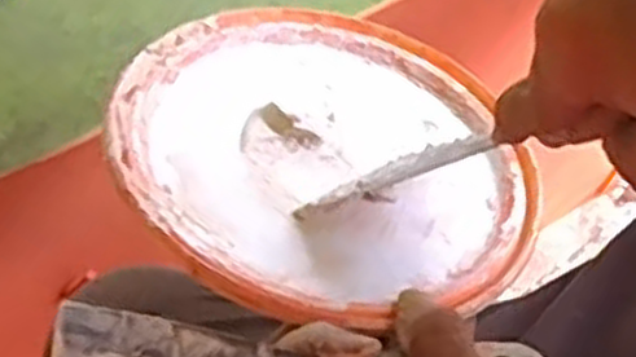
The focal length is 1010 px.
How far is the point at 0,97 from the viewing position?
54.4cm

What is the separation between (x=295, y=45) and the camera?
1.526ft

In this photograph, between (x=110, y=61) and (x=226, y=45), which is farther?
(x=110, y=61)

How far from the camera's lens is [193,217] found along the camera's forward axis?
384mm

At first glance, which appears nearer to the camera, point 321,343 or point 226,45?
point 321,343

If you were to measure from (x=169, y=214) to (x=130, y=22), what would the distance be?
0.781ft

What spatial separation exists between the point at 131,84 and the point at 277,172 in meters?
0.069

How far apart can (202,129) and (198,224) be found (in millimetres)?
52

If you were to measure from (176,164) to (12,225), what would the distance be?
0.211 m

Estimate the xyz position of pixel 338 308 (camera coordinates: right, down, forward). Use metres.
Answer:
(0.007, 0.046, 0.357)

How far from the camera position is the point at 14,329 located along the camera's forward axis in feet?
2.371

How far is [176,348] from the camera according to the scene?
1.052 ft

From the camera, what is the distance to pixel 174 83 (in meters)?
0.431

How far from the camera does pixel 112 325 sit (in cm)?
31.4

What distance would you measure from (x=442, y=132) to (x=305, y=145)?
6.4 centimetres

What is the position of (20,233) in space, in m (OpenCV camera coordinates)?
(-0.168, 0.032, 0.590)

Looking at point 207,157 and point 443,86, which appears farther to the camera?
point 443,86

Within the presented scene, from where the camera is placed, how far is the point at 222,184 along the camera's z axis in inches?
15.68

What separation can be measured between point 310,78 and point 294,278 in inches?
4.55

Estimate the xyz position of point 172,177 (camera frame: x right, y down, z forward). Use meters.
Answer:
(-0.055, 0.000, 0.396)

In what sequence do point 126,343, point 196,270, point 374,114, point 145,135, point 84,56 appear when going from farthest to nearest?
point 84,56, point 374,114, point 145,135, point 196,270, point 126,343

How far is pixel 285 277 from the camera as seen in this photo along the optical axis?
0.373m

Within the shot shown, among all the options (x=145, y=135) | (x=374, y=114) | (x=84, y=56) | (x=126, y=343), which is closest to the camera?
(x=126, y=343)
